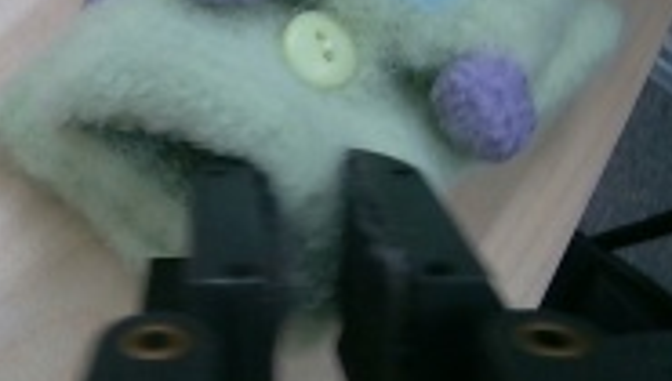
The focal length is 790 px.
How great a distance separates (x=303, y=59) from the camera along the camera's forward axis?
97 mm

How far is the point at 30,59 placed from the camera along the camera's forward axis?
0.449 ft

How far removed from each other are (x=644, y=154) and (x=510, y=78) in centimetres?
95.0

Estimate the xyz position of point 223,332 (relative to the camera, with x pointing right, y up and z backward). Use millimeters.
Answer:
(-11, -13, -74)

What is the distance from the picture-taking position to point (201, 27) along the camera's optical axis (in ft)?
0.305

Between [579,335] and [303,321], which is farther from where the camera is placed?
[303,321]

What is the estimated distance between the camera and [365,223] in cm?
8.6

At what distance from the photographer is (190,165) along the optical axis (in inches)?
3.80

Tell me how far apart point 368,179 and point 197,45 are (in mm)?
25

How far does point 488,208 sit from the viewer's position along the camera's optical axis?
0.530ft

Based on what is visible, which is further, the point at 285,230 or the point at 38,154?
the point at 38,154

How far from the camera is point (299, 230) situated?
0.312 feet

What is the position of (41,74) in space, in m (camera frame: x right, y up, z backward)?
(-0.045, 0.018, -0.116)

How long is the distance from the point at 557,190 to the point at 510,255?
21 mm

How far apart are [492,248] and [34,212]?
8.6 cm

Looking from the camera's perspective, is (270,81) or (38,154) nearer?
(270,81)

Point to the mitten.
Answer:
(343,34)

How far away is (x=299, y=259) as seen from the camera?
96 millimetres
